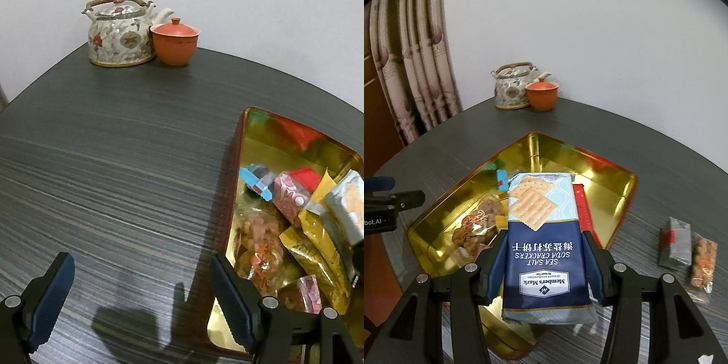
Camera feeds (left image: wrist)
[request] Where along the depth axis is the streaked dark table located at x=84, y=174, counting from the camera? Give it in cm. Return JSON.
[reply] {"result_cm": 22}
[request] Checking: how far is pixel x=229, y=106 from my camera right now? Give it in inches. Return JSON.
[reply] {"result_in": 13}
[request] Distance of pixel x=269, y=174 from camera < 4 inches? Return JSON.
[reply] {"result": false}
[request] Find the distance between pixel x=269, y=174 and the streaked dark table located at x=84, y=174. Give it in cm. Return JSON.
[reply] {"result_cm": 19}
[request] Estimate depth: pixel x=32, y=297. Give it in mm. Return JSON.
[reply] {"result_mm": 62}
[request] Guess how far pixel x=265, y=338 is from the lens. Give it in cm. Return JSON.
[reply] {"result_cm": 6}
